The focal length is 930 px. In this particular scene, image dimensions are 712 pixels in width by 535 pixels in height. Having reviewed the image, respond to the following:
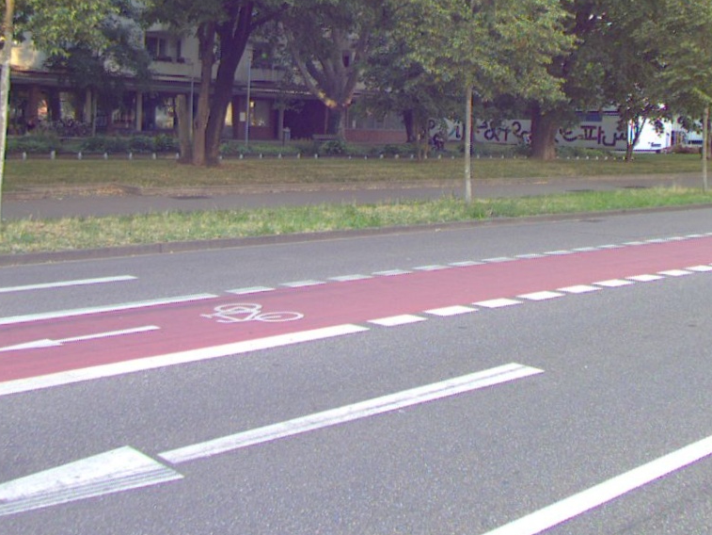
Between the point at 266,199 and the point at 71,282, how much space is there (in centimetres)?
939

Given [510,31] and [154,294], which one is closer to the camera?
[154,294]

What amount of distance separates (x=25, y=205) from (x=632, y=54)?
2253 cm

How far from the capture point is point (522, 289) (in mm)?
9539

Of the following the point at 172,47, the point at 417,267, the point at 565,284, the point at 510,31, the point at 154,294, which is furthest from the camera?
the point at 172,47

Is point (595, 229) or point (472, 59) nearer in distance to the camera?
point (595, 229)

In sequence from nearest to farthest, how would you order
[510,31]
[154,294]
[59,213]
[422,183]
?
1. [154,294]
2. [59,213]
3. [510,31]
4. [422,183]

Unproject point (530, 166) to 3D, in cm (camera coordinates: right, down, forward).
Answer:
(539, -307, 2969)

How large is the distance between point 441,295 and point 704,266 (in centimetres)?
425

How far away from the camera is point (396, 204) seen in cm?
1879

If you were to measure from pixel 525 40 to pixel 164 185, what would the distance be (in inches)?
307

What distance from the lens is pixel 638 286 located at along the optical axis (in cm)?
1001

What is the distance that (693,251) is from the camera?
13267 mm

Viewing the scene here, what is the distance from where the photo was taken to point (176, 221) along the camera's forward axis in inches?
572

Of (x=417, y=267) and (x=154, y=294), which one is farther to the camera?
(x=417, y=267)

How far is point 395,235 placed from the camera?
48.2 feet

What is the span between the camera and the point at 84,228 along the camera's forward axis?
41.7ft

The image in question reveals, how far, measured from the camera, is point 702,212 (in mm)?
20652

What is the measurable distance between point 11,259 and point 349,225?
575 centimetres

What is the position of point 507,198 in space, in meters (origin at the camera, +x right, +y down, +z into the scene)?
(3.40, -1.54, 21.61)

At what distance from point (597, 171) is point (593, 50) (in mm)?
4090

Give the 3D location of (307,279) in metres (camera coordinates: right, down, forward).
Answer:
(-0.53, 0.11, 9.88)

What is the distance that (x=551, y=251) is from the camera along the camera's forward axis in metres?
12.9
